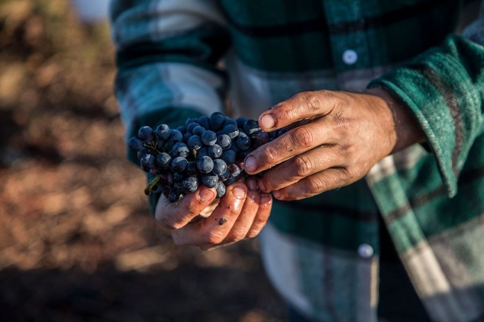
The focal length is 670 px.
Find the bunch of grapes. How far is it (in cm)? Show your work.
Location: (197, 153)
Opposite edges: (141, 166), (280, 133)
Size in pixels = √((280 − 141)² + (166 − 133)²) = 143 px
Real size ≈ 13.5 cm
Depth = focal length × real size ÷ size in pixels = 670 × 13.5 ÷ 143 = 63.3 cm
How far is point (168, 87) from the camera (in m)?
0.791
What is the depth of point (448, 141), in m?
0.643
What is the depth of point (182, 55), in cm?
84.9
